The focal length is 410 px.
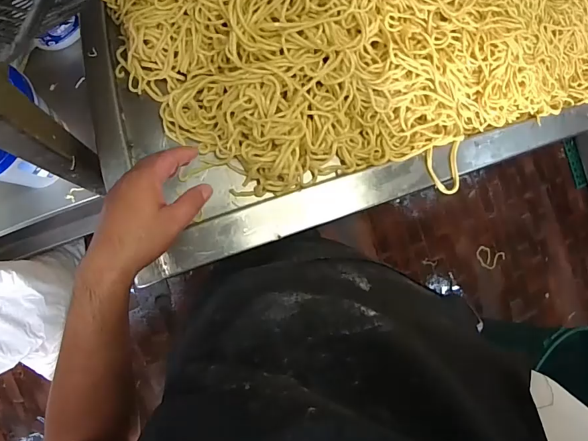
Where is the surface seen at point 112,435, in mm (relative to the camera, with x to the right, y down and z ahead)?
(-171, 191, 305)

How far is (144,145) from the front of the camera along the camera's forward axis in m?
0.53

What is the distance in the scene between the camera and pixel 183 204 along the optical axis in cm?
38.4

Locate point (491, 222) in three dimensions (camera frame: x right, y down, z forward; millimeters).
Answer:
(778, 13, 1489)

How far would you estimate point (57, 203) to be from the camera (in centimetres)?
67.1

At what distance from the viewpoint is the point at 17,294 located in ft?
3.06

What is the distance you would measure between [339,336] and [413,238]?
3.957 feet

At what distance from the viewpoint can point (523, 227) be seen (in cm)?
150.9

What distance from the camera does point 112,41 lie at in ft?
1.68

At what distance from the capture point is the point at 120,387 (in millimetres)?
324

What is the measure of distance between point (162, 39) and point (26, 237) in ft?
3.03

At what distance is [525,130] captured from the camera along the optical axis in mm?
614

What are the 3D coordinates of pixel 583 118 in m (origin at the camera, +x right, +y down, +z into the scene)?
(0.571, -0.203, 0.649)

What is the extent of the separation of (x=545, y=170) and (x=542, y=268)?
1.430ft

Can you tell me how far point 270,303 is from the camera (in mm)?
331
